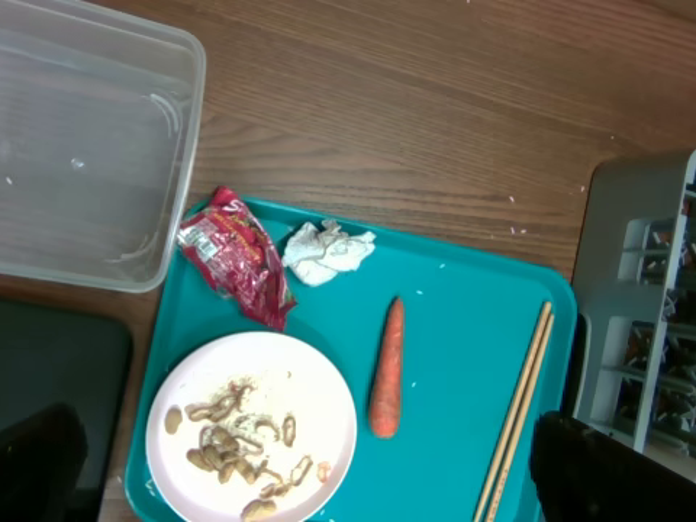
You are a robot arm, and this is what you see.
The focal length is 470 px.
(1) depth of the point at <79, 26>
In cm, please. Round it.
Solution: The camera is 33 cm from the point at <79, 26>.
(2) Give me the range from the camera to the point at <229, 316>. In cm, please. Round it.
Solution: The depth is 42 cm.
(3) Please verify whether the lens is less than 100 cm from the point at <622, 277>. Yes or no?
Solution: yes
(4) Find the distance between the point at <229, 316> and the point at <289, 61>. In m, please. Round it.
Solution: ~0.25 m
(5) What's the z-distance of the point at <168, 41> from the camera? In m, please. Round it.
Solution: That's 0.31 m.
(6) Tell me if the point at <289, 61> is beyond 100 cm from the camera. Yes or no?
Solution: no
